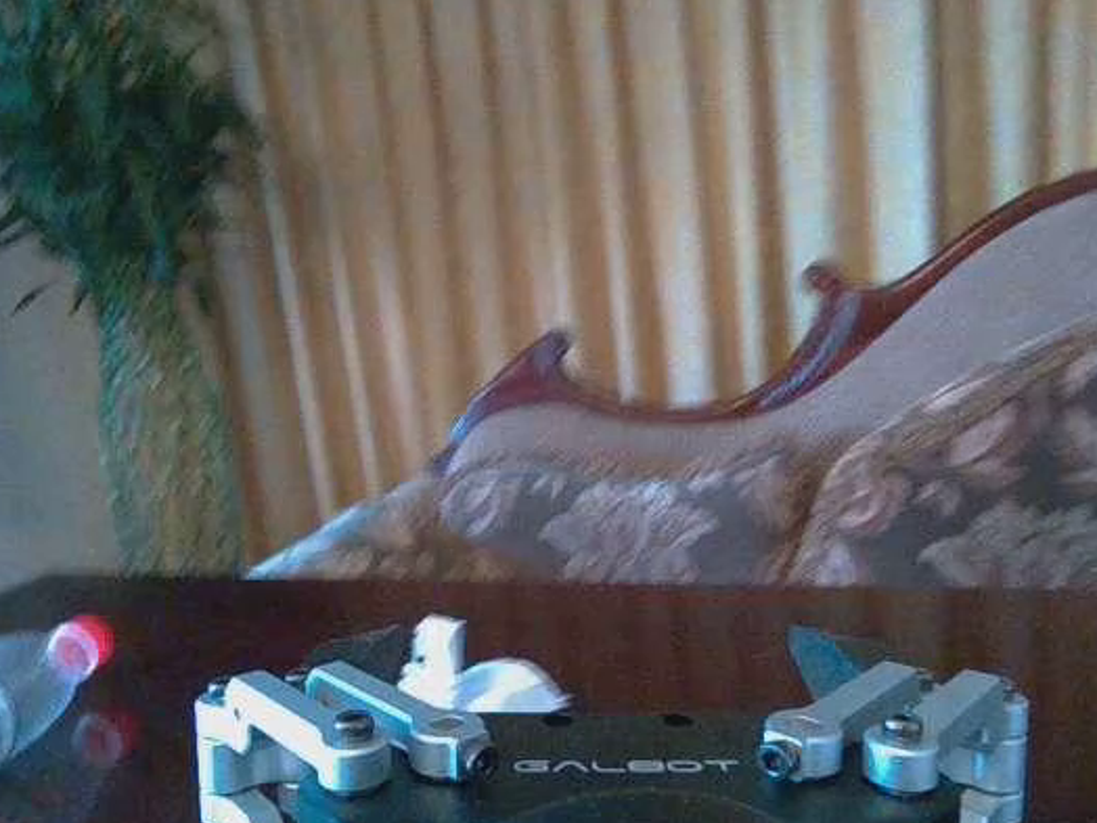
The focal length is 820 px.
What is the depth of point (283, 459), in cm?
272.9
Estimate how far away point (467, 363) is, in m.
2.452
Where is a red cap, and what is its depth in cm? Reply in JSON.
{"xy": [80, 646], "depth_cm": 47.4}
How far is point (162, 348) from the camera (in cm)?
200.5
